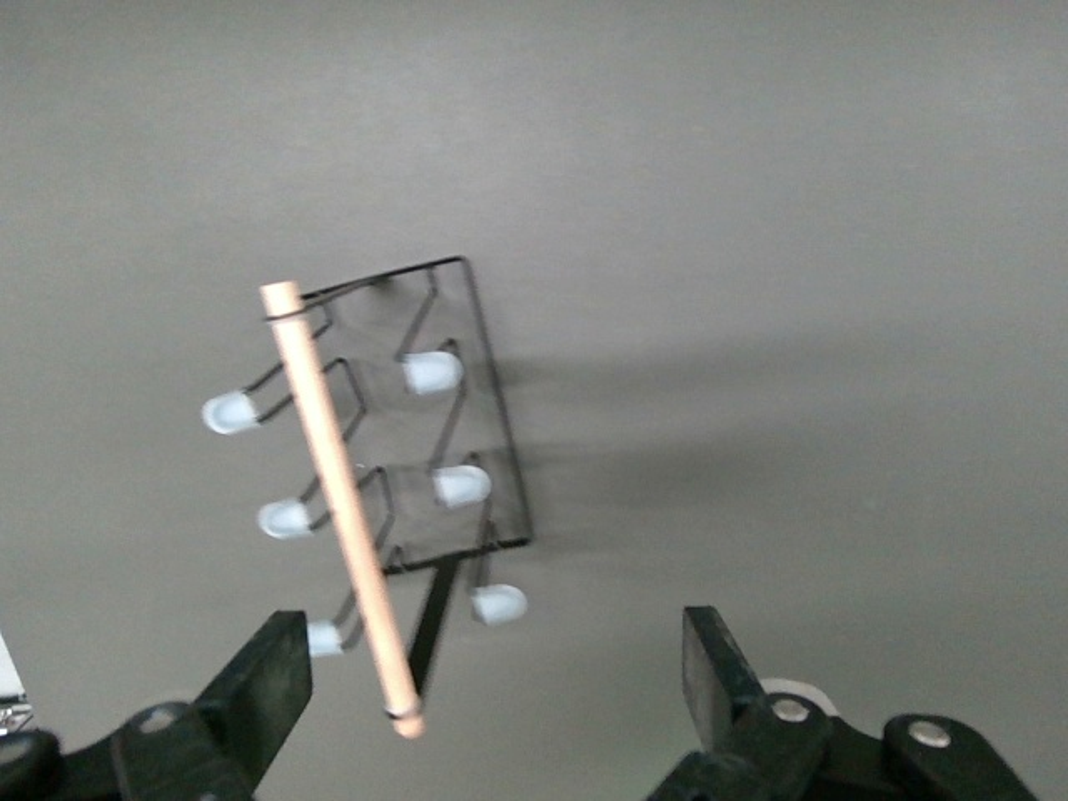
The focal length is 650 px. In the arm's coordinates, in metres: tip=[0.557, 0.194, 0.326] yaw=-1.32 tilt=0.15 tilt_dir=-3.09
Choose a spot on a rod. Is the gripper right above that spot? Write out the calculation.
Rod: at (342, 503)
Where the gripper would land: (537, 392)
Gap right in the picture ≈ -0.073 m
Gap up in the picture ≈ 0.000 m
Picture right, in the arm's axes = (cos(yaw), sin(yaw)) = (cos(-1.32), sin(-1.32)) = (0.248, -0.969)
Picture up, in the arm's axes = (-sin(yaw), cos(yaw)) = (0.969, 0.248)
Move = gap right × picture right + gap up × picture up = -0.073 × (0.248, -0.969) + 0.000 × (0.969, 0.248) = (-0.018, 0.071) m
New position = tip + move = (0.557, 0.194) + (-0.018, 0.071) = (0.539, 0.265) m
Distance to move = √((-0.018)² + 0.071²) = 0.073 m
Lined up (within 0.02 m)? 0.073 ≥ 0.02, so no
